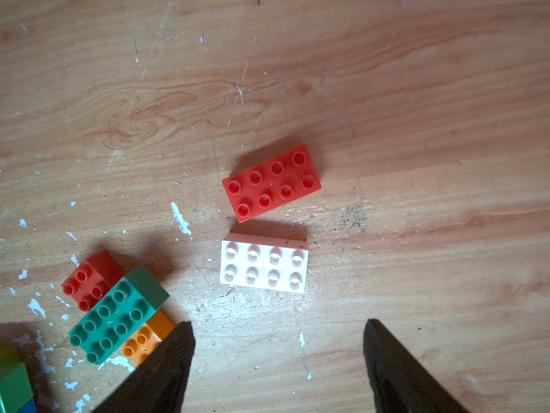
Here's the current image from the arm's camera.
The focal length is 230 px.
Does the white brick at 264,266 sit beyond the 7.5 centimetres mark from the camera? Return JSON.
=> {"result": true}
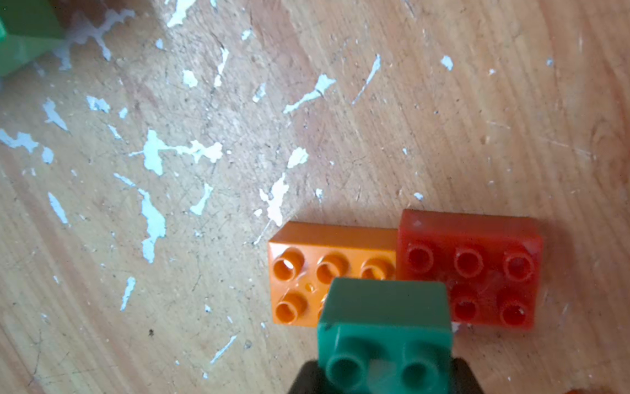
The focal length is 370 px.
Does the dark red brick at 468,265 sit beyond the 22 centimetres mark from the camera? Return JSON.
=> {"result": false}
